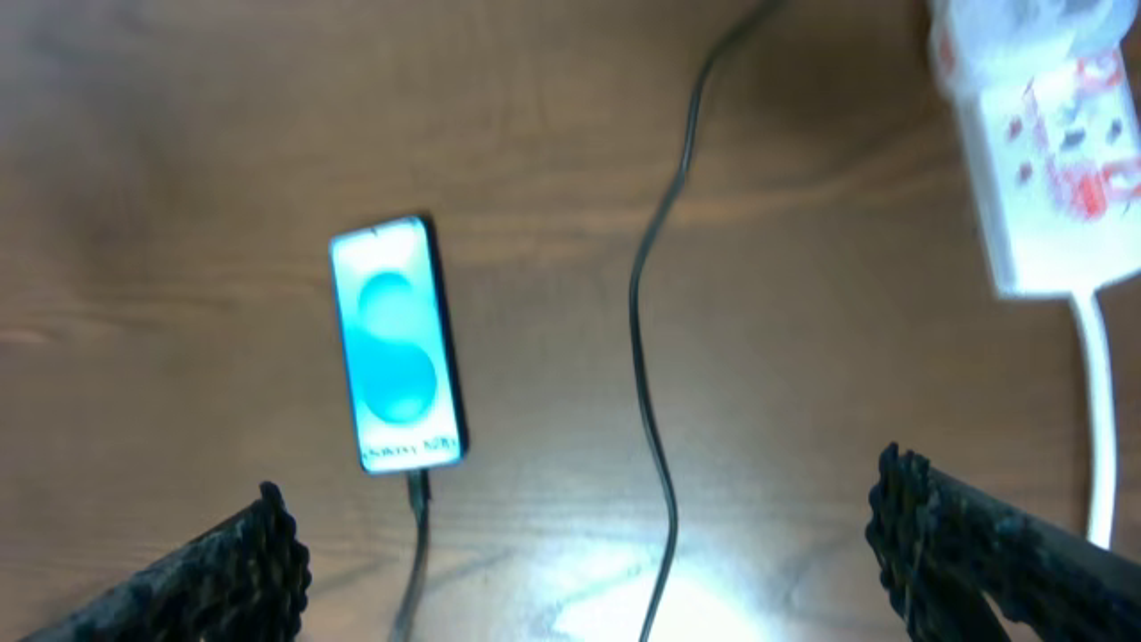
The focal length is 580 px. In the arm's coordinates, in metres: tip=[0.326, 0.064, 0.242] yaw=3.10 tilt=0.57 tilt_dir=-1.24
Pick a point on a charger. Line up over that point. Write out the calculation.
Charger: at (1027, 63)
Where the gripper would land: (665, 420)
Gap right in the image ~ 0.165 m
Gap up in the image ~ 0.165 m
Image right, in the arm's axes = (cos(yaw), sin(yaw)) = (cos(3.10), sin(3.10)) = (-0.999, 0.042)
Image up, in the arm's axes = (-sin(yaw), cos(yaw)) = (-0.042, -0.999)
Move = gap right * image right + gap up * image up = 0.165 * (-0.999, 0.042) + 0.165 * (-0.042, -0.999) = (-0.172, -0.158) m
Target = tip + move = (0.326, 0.064) + (-0.172, -0.158) = (0.154, -0.094) m
Distance to move = sqrt((-0.172)**2 + (-0.158)**2) = 0.234 m
Lined up before the move (within 0.02 m)? 0.234 >= 0.02, so no
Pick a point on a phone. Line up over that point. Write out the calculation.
Phone: at (405, 400)
Where the gripper would land: (665, 420)
Gap right in the image ~ -0.163 m
Gap up in the image ~ 0.009 m
Image right, in the arm's axes = (cos(yaw), sin(yaw)) = (cos(3.10), sin(3.10)) = (-0.999, 0.042)
Image up, in the arm's axes = (-sin(yaw), cos(yaw)) = (-0.042, -0.999)
Move = gap right * image right + gap up * image up = -0.163 * (-0.999, 0.042) + 0.009 * (-0.042, -0.999) = (0.162, -0.016) m
Target = tip + move = (0.326, 0.064) + (0.162, -0.016) = (0.488, 0.048) m
Distance to move = sqrt(0.162**2 + (-0.016)**2) = 0.163 m
Lined up before the move (within 0.02 m)? 0.163 >= 0.02, so no
